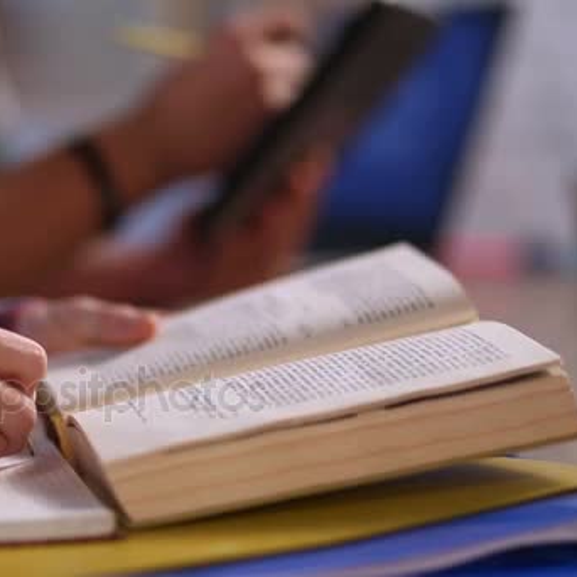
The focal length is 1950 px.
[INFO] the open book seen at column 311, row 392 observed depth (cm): 87.9
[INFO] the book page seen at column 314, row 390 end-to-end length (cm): 21.3
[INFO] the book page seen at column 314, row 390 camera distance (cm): 88.0
